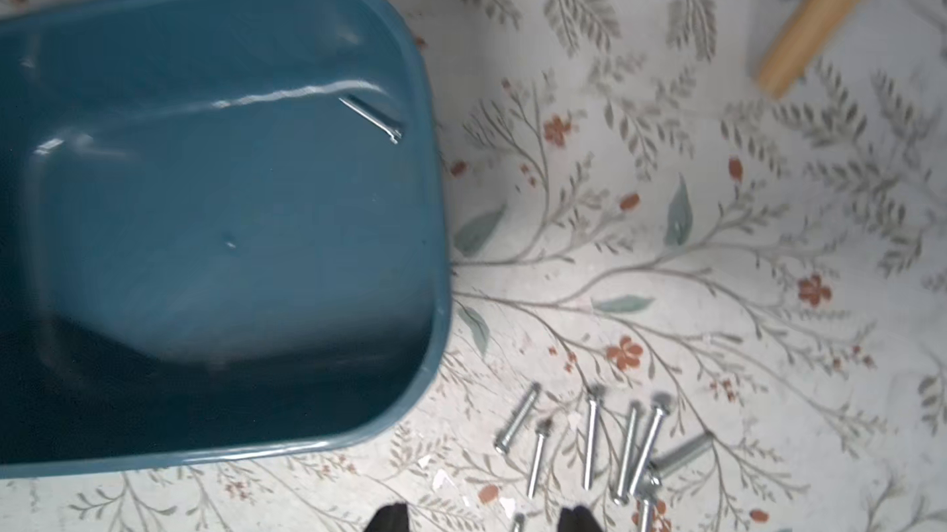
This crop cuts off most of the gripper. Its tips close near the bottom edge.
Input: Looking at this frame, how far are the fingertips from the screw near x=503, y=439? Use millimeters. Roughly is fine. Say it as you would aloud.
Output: one hundred twenty-eight millimetres
